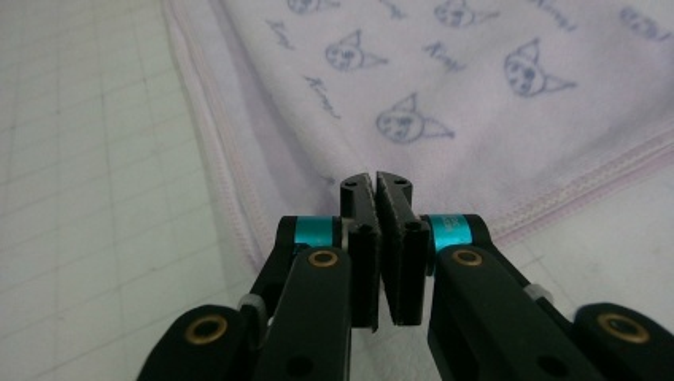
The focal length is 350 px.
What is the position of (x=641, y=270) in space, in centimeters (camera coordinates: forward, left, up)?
(11.4, -10.1, -2.7)

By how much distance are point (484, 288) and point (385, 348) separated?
59mm

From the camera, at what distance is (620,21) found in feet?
0.563

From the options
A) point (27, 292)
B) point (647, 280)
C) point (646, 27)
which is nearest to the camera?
point (647, 280)

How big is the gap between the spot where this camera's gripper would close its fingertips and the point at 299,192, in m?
0.033

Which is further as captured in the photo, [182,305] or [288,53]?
[288,53]

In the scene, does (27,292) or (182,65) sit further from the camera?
(182,65)

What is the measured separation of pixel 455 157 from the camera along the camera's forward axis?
142 millimetres

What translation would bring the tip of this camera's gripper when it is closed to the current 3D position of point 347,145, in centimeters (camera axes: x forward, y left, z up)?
(3.2, 0.4, 2.5)

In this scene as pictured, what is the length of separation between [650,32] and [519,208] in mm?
122

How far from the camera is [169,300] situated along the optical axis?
125mm

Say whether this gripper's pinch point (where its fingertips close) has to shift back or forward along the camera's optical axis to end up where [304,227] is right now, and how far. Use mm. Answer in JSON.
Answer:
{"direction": "back", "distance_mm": 27}

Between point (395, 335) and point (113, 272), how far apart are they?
0.357 feet

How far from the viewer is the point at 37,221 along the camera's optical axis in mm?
150

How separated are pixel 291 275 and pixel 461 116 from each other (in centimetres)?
11.7

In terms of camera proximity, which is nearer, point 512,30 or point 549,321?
point 549,321

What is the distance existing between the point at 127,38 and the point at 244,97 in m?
0.105

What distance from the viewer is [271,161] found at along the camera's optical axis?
15.1cm

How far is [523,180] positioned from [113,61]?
231 millimetres

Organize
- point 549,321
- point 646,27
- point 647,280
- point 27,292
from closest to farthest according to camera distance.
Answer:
point 549,321 → point 647,280 → point 27,292 → point 646,27

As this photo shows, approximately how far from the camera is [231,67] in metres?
0.190

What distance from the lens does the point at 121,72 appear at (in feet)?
0.654

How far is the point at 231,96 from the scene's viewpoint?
7.01 inches

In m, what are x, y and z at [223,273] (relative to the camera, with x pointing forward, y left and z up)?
(0.128, 0.042, -0.031)

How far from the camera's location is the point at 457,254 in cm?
7.1

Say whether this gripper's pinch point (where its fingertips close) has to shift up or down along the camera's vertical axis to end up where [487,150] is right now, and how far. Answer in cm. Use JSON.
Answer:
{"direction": "up", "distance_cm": 2.3}

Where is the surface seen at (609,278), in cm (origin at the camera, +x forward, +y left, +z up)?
(11.3, -9.0, -2.9)
